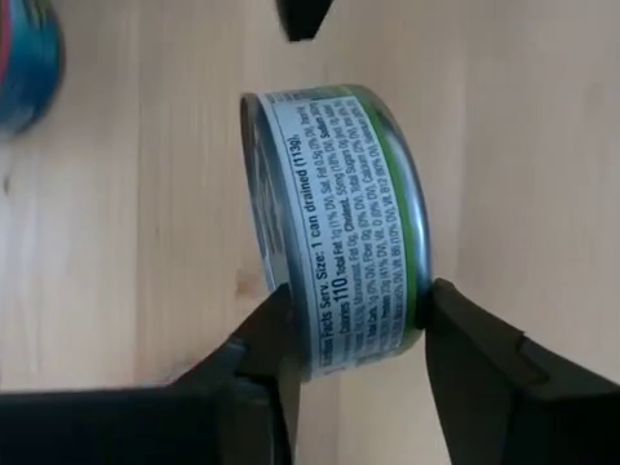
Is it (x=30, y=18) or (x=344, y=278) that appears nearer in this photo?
(x=344, y=278)

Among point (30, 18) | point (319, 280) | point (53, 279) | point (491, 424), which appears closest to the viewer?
point (491, 424)

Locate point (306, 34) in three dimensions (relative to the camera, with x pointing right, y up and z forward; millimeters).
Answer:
(-1, 64, 136)

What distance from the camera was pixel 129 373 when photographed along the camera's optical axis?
0.199 meters

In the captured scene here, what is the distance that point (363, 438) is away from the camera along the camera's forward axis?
0.187m

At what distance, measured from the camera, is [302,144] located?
3.66 inches

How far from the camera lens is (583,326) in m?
0.173

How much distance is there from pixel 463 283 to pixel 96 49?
0.194 m

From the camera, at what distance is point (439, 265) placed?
179mm

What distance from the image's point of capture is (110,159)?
194mm

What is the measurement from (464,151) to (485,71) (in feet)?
0.111

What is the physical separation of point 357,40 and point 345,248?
123mm

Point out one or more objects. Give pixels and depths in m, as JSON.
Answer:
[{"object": "green-labelled tin", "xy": [340, 220], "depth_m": 0.089}]

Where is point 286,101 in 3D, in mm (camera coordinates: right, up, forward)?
(-6, 32, 101)

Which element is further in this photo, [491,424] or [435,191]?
[435,191]

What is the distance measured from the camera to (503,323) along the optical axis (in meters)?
0.080

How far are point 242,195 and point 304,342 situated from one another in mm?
107

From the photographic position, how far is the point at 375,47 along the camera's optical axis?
0.177m
